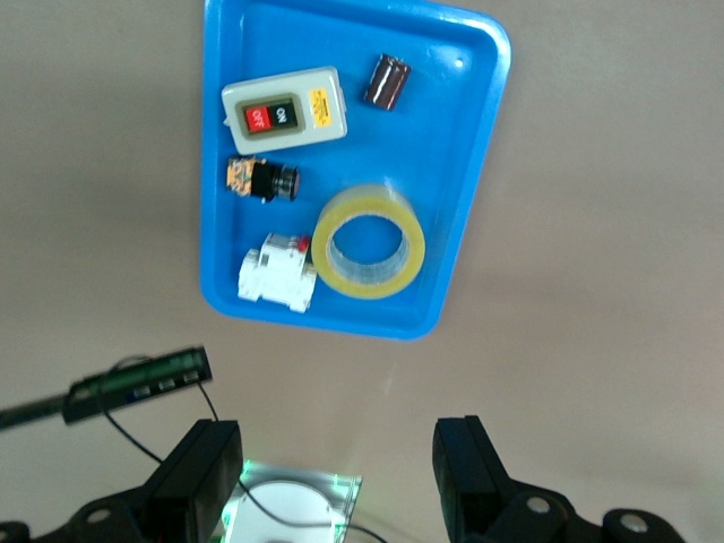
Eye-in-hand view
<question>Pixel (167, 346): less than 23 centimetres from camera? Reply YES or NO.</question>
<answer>NO.</answer>
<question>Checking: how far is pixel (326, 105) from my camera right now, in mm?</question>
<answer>Roughly 373 millimetres from the viewpoint.</answer>
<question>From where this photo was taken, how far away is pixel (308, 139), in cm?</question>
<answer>Its depth is about 38.6 centimetres.</answer>
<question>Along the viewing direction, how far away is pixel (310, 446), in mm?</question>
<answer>I'd estimate 627 millimetres.</answer>
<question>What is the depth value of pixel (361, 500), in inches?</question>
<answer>26.9 inches, roughly.</answer>
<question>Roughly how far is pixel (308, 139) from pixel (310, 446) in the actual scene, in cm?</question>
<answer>Just about 43.7 centimetres.</answer>
